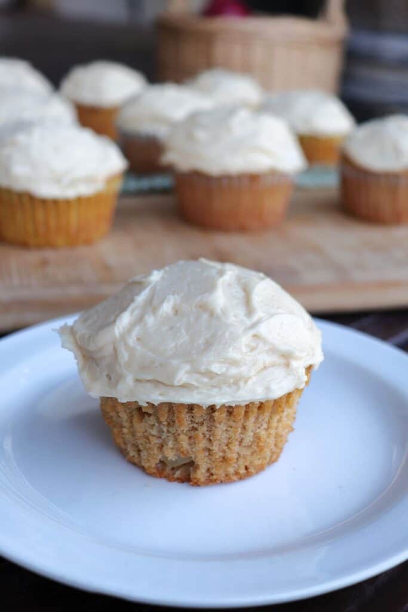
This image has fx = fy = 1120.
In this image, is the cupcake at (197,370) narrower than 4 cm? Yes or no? No
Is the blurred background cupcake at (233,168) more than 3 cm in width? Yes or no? Yes
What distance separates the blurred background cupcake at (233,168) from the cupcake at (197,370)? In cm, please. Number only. 23.4
